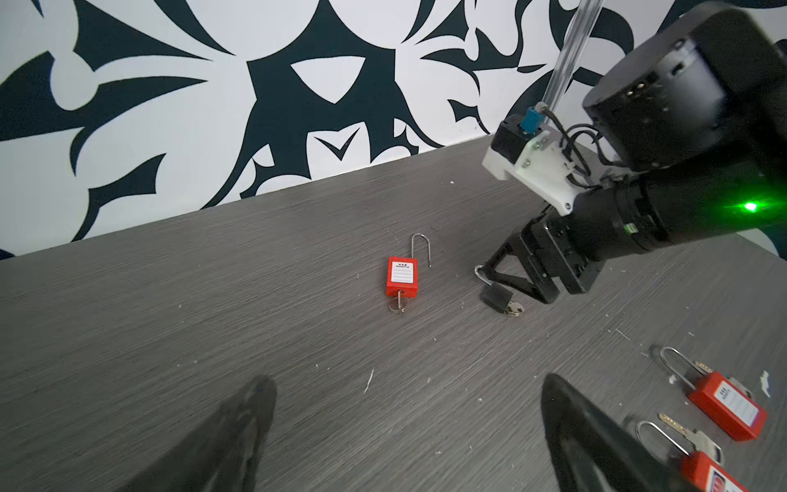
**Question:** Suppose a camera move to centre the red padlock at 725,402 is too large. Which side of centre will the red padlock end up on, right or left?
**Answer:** Left.

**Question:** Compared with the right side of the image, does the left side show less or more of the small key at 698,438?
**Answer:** Less.

